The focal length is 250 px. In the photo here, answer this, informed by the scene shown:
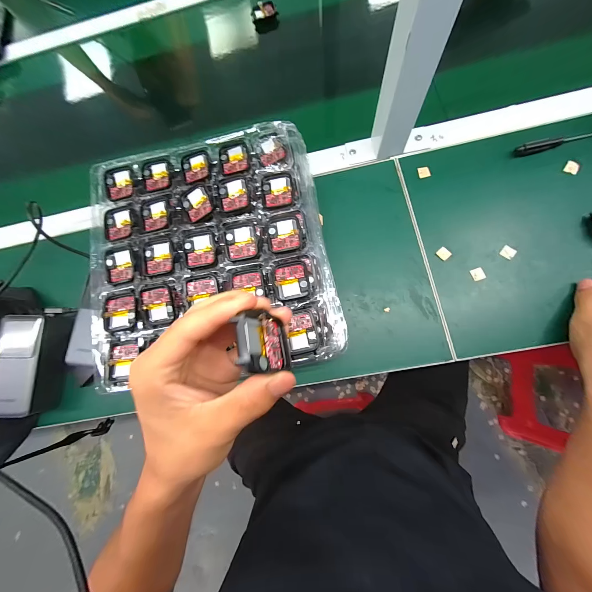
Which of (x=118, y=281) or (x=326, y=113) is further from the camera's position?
(x=326, y=113)

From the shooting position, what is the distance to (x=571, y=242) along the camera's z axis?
324mm

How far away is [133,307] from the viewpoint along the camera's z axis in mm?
284

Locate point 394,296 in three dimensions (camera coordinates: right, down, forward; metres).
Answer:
(0.132, 0.001, 0.334)

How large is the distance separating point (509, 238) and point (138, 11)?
806 mm

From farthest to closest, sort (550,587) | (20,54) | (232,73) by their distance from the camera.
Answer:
(232,73) → (20,54) → (550,587)

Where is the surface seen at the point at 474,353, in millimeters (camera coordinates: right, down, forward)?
(225, 73, 313)

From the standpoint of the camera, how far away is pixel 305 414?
0.548 m

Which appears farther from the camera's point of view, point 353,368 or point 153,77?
point 153,77

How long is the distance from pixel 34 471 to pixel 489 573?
1.529m

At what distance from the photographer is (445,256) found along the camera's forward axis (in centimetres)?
33.6

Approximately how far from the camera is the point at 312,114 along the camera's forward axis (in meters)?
0.794

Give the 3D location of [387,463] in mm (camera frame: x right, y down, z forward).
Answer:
(131, 239, 355)

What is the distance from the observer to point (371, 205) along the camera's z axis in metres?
0.365

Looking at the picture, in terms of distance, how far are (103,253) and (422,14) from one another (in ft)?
1.295

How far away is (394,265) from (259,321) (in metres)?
0.250

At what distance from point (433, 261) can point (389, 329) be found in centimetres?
11.1

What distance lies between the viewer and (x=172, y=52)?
2.653ft

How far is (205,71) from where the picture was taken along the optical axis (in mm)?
839

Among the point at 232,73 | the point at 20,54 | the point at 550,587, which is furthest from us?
the point at 232,73

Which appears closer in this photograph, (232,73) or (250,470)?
(250,470)

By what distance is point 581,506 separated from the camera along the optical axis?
26.0cm

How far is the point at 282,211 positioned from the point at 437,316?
0.238 m
